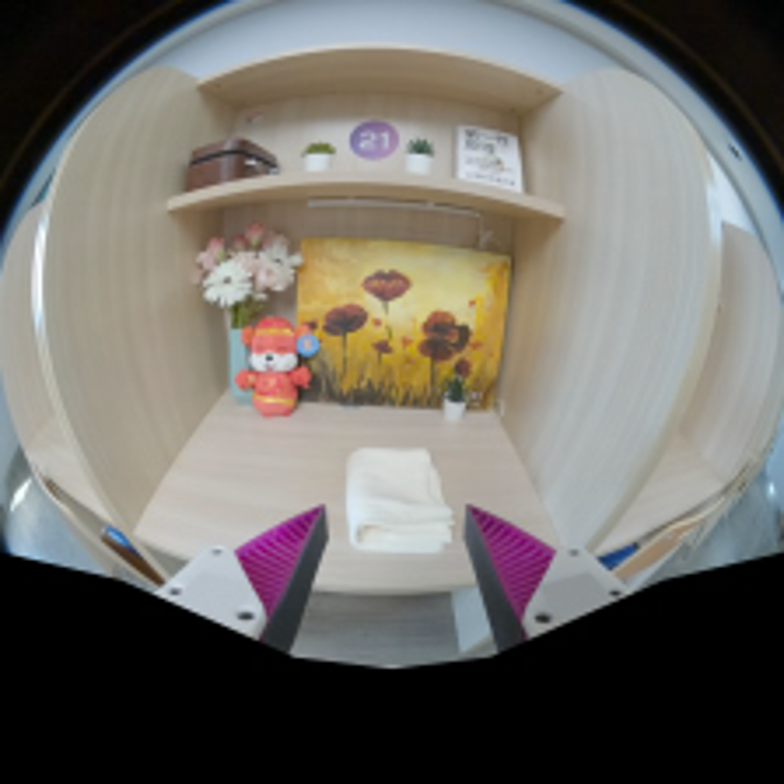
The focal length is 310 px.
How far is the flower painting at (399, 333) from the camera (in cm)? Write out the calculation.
Actual size ≈ 38.8 cm
Endpoints: (395, 405), (406, 241)
Size in pixels = sqrt((406 - 395)^2 + (405 - 241)^2) = 164 px
Distance from the camera = focal length * actual size / size in pixels = 310 * 38.8 / 164 = 73.3 cm
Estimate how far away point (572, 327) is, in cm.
43.5
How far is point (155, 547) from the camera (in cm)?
33.8
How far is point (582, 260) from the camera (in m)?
0.384
